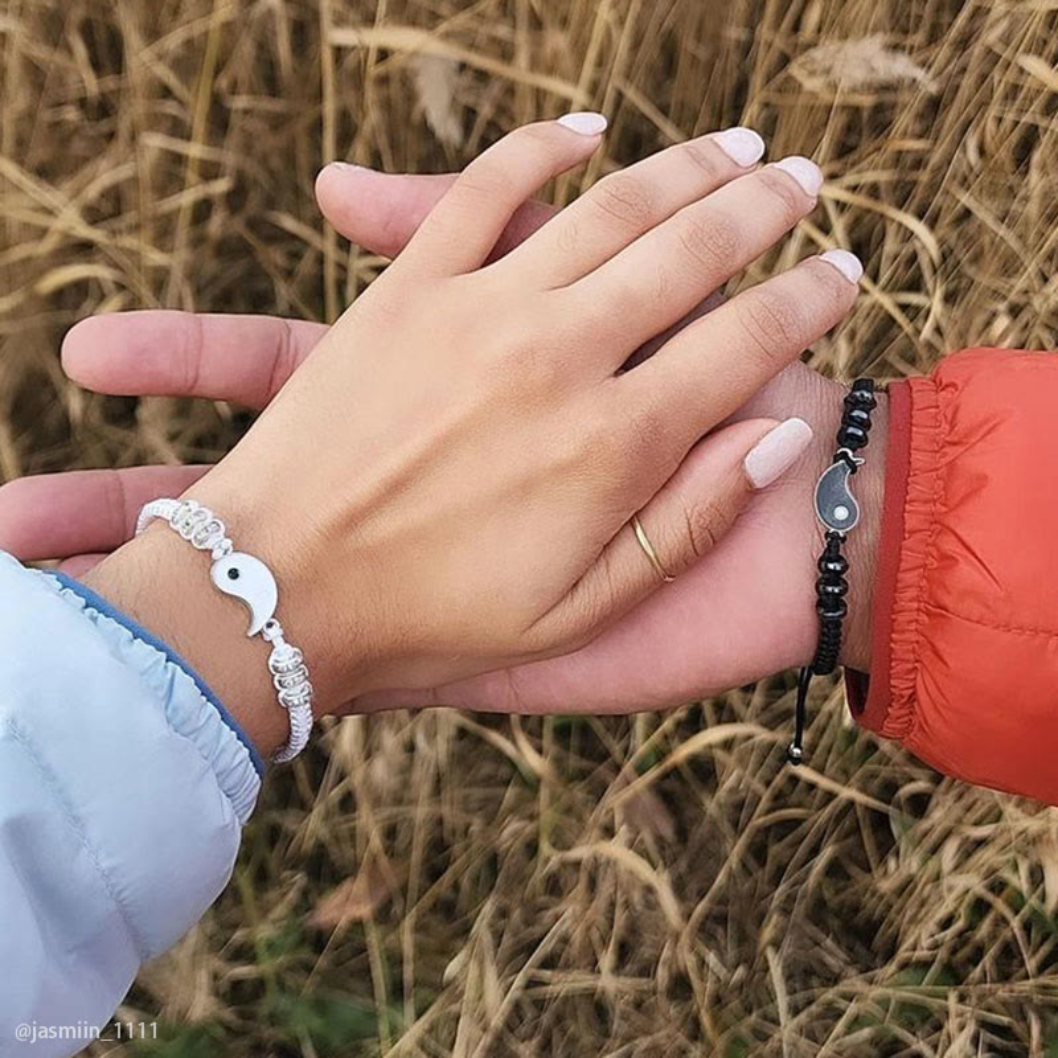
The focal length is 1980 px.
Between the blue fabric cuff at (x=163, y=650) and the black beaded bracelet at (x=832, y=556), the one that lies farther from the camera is the black beaded bracelet.
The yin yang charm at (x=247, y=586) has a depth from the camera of 40.2 centimeters.
